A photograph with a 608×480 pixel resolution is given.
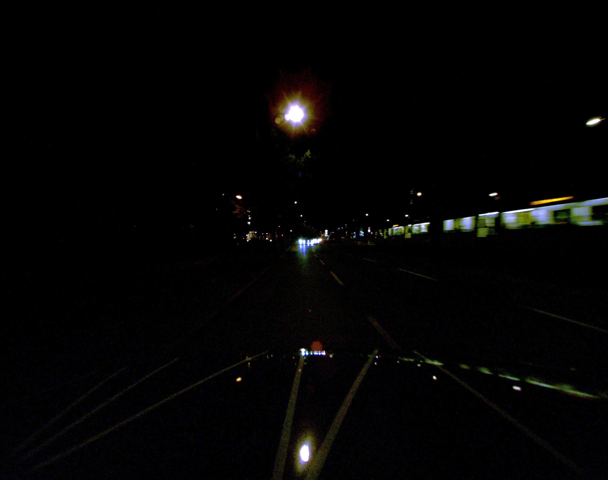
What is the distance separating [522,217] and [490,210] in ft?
8.37

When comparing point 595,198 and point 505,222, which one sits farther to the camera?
point 505,222

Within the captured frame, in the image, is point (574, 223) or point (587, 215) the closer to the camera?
point (574, 223)

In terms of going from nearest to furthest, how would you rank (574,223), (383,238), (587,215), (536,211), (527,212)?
(574,223)
(587,215)
(536,211)
(527,212)
(383,238)

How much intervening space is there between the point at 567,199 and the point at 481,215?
188 inches

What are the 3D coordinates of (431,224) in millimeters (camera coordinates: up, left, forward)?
(1699, -12046, 20283)

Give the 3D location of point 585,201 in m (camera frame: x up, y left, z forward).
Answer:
(1.75, -11.90, 9.08)

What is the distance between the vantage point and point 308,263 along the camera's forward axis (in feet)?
49.5

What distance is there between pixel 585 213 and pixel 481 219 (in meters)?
5.46

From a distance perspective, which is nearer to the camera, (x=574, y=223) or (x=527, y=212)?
(x=574, y=223)

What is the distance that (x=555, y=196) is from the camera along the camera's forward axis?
34.3 ft

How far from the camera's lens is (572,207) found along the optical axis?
11.2 m

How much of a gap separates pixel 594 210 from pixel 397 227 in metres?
18.1

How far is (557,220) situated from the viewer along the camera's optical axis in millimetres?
10750

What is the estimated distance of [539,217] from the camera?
1083 centimetres

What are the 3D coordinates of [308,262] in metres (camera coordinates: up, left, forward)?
(-1.50, -0.25, 15.97)

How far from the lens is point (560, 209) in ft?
39.0

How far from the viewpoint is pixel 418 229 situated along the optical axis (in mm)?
23657

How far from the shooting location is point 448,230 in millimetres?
18139

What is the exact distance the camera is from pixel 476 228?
17.9 metres

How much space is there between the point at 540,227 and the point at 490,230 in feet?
9.31

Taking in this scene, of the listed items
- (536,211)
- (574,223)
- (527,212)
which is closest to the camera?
(574,223)

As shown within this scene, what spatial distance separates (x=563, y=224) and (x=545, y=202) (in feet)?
4.41
